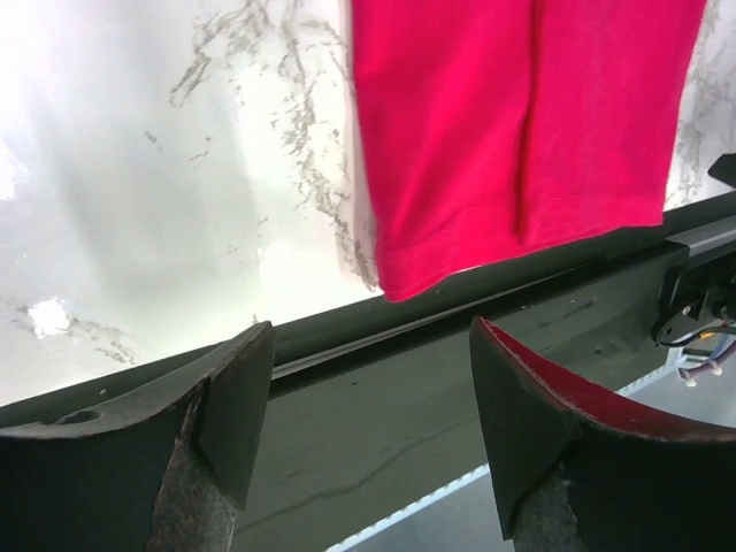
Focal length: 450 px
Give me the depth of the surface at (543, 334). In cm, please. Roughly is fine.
28 cm

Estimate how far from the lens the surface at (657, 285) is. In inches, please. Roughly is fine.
13 in

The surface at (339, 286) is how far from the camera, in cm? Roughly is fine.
20 cm

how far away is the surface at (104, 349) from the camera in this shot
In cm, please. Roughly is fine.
16 cm

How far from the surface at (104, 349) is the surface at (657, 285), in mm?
358 mm

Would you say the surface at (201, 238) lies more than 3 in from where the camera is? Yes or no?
Yes

